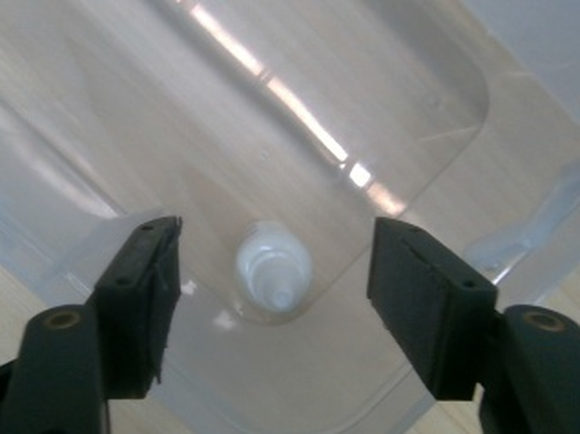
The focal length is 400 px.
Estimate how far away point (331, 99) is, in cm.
20.1
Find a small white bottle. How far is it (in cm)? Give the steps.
Pixel: (272, 256)
Edge pixels: (243, 243), (303, 294)
Span in pixels = sqrt((303 - 243)^2 + (294 - 243)^2) = 79 px
Real span ≈ 4.1 cm
Depth = focal length * real span / span in pixels = 400 * 4.1 / 79 = 20.8 cm
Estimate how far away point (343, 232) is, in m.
0.209
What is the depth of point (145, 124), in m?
0.202
